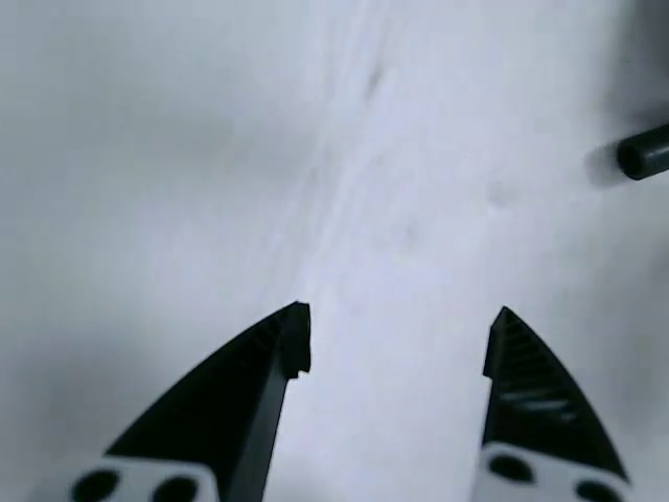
Operator: From where this photo was taken, how far away is point [500, 116]?
Robot: It's 20.9 cm away.
Operator: From where this photo was taken, how far away is point [249, 281]?
Robot: It's 21.5 cm away.
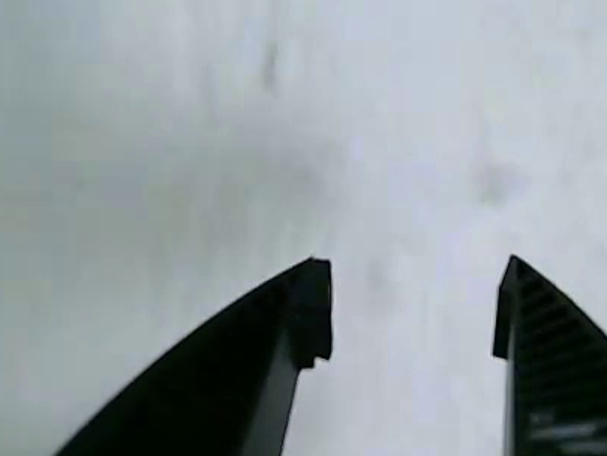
Operator: From where this photo was taken, how far away is point [83, 333]?
Robot: It's 20.6 cm away.
Operator: From where this photo was taken, how far away is point [86, 338]?
Robot: It's 20.6 cm away.
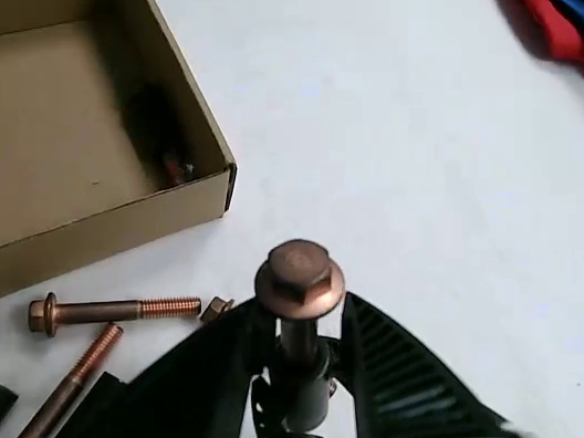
Operator: From where this photo was taken, how far away is point [490, 53]?
Robot: It's 39.5 cm away.
Operator: From where this photo was taken, how far away is point [562, 227]?
Robot: It's 33.5 cm away.
